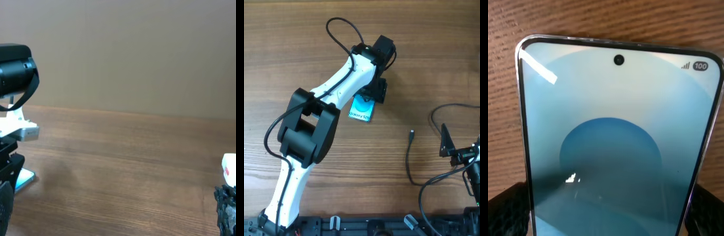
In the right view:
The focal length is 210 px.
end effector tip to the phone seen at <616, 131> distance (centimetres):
3.3
